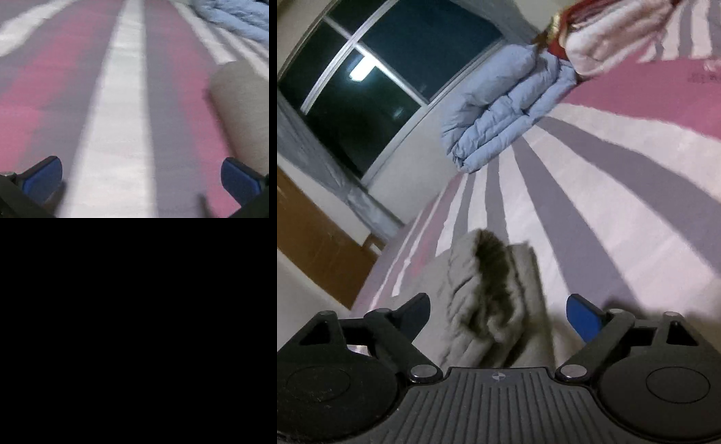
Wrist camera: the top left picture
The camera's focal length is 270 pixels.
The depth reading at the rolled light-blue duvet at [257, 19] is eighty-seven centimetres.
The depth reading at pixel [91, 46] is forty-four centimetres.
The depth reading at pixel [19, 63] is thirty-three centimetres.
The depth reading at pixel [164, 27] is sixty-seven centimetres.
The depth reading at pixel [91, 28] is fifty-three centimetres.
